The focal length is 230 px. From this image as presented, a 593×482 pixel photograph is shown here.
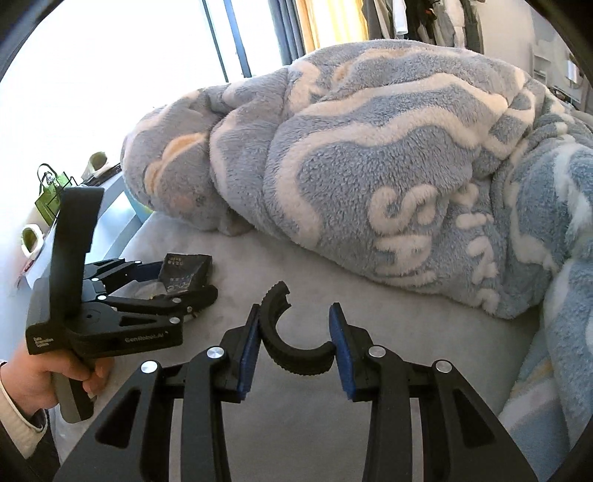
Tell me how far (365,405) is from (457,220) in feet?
0.473

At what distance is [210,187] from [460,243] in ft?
0.728

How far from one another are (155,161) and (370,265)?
218mm

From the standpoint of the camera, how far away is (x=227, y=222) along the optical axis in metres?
0.234

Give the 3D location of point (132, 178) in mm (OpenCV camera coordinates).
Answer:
(-180, -79, 195)

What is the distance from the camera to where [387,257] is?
0.488 feet

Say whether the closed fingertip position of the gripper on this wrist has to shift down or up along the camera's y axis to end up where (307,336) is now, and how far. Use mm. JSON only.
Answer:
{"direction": "down", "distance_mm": 28}

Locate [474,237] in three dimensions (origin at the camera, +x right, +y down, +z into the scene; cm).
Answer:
(13.3, -1.0, 13.0)

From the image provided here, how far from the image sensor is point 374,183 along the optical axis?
0.132m

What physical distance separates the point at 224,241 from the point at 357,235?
0.153m

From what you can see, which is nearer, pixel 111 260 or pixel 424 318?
pixel 424 318

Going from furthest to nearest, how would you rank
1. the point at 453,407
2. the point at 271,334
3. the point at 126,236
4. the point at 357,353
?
the point at 126,236, the point at 271,334, the point at 357,353, the point at 453,407

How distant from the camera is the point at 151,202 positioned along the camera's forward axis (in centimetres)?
21.8

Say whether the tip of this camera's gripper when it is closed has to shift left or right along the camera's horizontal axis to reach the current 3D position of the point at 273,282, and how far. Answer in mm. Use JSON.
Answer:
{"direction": "left", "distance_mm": 20}

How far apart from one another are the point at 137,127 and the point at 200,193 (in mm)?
122

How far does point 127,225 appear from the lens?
1035 millimetres

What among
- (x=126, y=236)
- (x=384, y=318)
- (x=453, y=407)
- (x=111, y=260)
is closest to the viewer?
(x=453, y=407)

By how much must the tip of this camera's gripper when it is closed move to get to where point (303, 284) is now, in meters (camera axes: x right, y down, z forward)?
(0.006, -0.007, 0.062)

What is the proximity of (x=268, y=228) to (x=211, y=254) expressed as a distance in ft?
0.284

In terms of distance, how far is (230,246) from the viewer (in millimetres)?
237

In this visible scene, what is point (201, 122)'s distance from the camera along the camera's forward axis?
195 mm

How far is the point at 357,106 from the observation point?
147mm

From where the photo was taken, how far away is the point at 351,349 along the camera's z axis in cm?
8.0

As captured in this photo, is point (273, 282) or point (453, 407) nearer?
point (453, 407)

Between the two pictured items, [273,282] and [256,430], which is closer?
[256,430]

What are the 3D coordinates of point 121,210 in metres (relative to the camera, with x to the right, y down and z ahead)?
(-0.990, -0.223, 1.004)

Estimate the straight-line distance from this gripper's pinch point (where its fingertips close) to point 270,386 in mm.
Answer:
62
